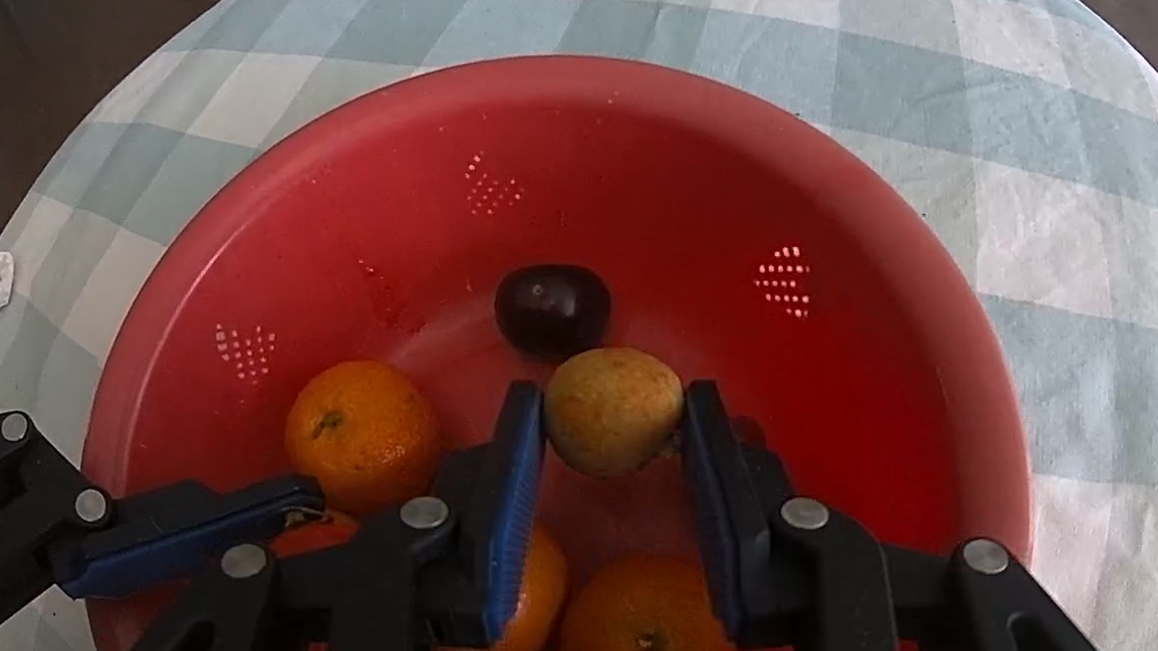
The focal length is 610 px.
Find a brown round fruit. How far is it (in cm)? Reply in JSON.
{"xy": [615, 405], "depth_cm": 11.1}
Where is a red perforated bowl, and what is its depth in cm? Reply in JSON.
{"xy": [754, 257], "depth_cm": 13.7}
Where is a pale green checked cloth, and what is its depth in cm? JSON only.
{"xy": [1080, 252], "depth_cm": 15.8}
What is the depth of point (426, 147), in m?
0.147
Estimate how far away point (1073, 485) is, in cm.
12.3
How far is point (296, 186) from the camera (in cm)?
13.7
